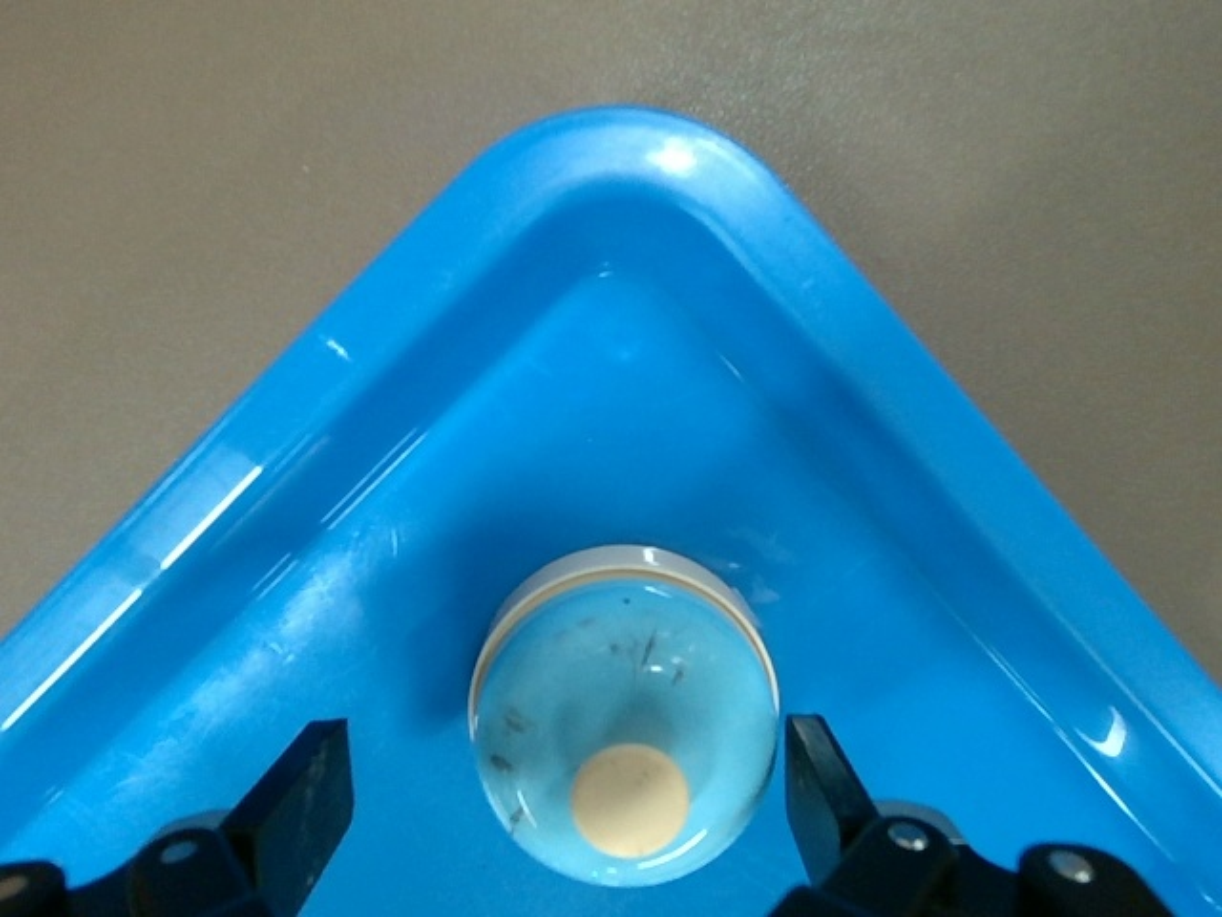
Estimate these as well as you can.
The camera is 15.8 centimetres above the table.
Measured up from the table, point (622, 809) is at 4.2 centimetres.
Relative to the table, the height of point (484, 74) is 0.0 centimetres.
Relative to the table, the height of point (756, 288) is 2.9 centimetres.
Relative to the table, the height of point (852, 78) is 0.0 centimetres.
